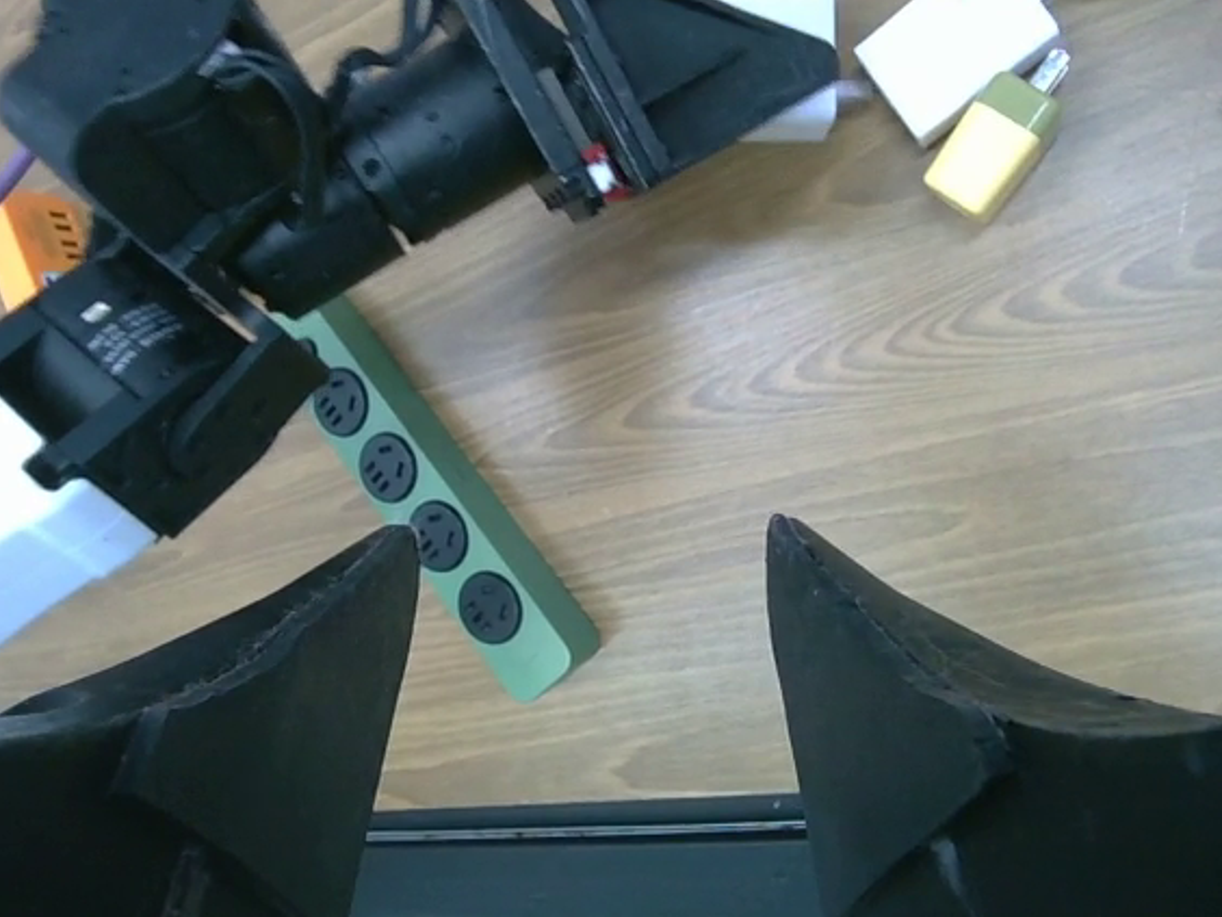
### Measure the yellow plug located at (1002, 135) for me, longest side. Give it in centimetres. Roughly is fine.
About 7 centimetres

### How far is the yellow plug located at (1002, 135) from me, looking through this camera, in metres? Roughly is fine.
About 0.30 metres

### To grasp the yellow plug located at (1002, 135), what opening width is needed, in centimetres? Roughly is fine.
About 3 centimetres

